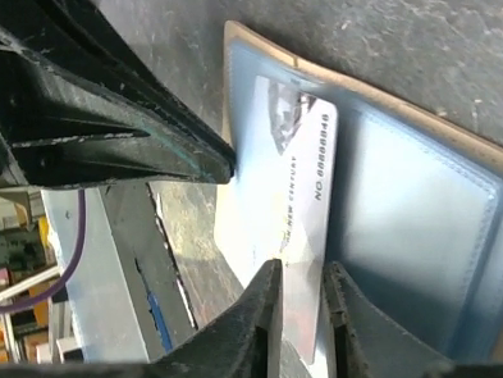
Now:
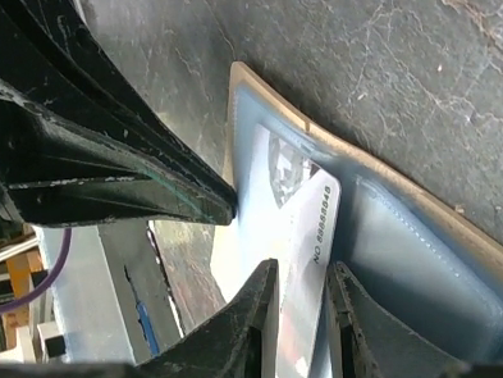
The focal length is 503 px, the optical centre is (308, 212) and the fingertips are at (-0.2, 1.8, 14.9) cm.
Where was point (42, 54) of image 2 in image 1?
[40, 7]
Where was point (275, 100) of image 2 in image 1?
[265, 45]
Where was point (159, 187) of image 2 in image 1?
[157, 144]
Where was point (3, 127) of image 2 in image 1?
[5, 84]
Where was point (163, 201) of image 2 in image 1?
[162, 161]
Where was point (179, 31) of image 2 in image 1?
[179, 9]
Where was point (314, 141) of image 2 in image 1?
[302, 74]
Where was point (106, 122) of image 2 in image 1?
[103, 75]
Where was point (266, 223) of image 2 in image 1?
[267, 175]
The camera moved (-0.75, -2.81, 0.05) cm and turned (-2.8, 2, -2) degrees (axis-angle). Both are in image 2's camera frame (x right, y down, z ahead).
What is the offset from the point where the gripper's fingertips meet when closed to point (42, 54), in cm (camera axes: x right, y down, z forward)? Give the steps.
Match in image 1: (40, 7)
Lens distortion: small
With the camera's turn undone = (40, 7) rotated by (2.8, -2, 2) degrees = (19, -37)
Parallax in y = -37 - 54 = -91 px
Pixels from centre = -37 - 212 = -249 px
Depth = (focal length * move down - pixels from centre * move ahead) / parallax = (503 * (-2.81) - (-249) * 0.05) / (-91) = (-1413.43 - (-12.45)) / (-91) = -1400.98 / (-91) = 15.4 cm
Right of the camera = (x - centre x) * depth / focal length = (42 - 308) * 15.4 / 503 = -8.1 cm
Down from the camera = (y - centre y) * depth / focal length = (54 - 212) * 15.4 / 503 = -4.8 cm
From the fingertips = (right, down, depth) - fingertips = (-8.1, -4.8, 15.4) - (-0.2, 1.8, 14.9) = (-7.9, -6.6, 0.5) cm
Would closing now pinch that exact spot? no
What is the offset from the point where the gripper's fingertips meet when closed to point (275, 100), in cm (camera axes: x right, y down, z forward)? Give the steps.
Match in image 1: (265, 45)
Lens distortion: small
With the camera's turn undone = (265, 45) rotated by (2.8, -2, 2) degrees = (253, 15)
Parallax in y = 15 - 100 = -85 px
Pixels from centre = 15 - 212 = -197 px
Depth = (focal length * move down - pixels from centre * move ahead) / parallax = (503 * (-2.81) - (-197) * 0.05) / (-85) = (-1413.43 - (-9.85)) / (-85) = -1403.58 / (-85) = 16.5 cm
Right of the camera = (x - centre x) * depth / focal length = (275 - 308) * 16.5 / 503 = -1.1 cm
Down from the camera = (y - centre y) * depth / focal length = (100 - 212) * 16.5 / 503 = -3.7 cm
From the fingertips = (right, down, depth) - fingertips = (-1.1, -3.7, 16.5) - (-0.2, 1.8, 14.9) = (-0.9, -5.5, 1.6) cm
Would closing now pinch that exact spot? no
